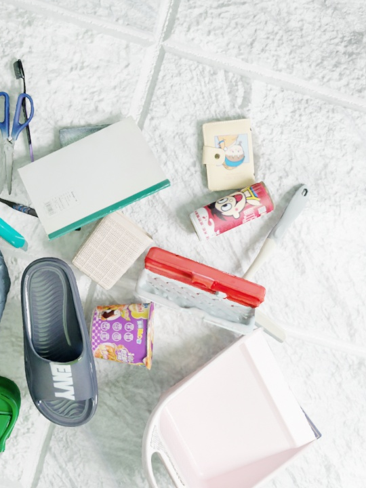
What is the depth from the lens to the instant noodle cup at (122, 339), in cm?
101.7
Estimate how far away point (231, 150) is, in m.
1.026
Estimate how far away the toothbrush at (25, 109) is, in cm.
103.0
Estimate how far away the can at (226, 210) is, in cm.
102.4
